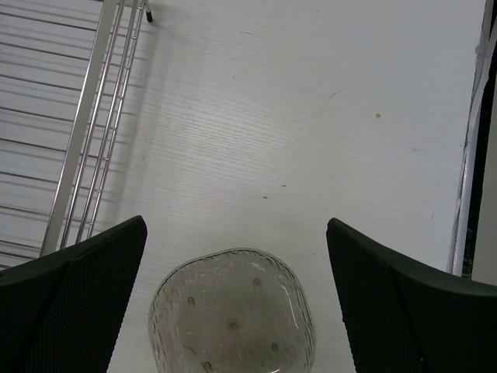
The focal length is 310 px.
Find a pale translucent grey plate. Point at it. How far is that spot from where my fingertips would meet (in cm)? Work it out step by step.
Where the fingertips would meet: at (235, 225), depth ≈ 14.9 cm
Pale translucent grey plate: at (231, 314), depth ≈ 29.1 cm
Forward = object depth − fingertip depth = 29.1 − 14.9 = 14.2 cm
Right of the fingertips ≈ -1.1 cm
Down from the fingertips ≈ 10.2 cm
Straight-line distance = √(forward² + right² + down²) = √(14.2² + (-1.1)² + 10.2²) = 17.5 cm
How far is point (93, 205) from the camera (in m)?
0.30
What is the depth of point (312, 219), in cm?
30.2
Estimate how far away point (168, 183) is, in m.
0.30
